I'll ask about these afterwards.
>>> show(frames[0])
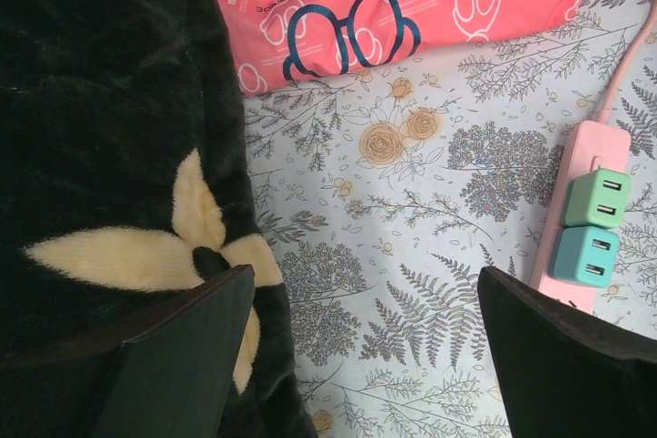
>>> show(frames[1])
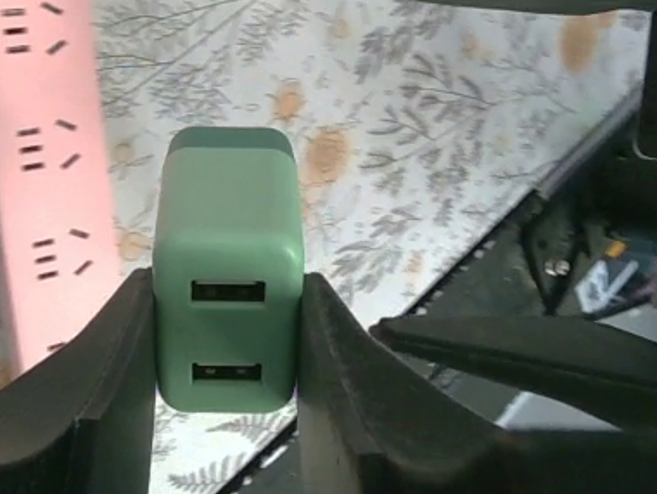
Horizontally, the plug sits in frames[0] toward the right.
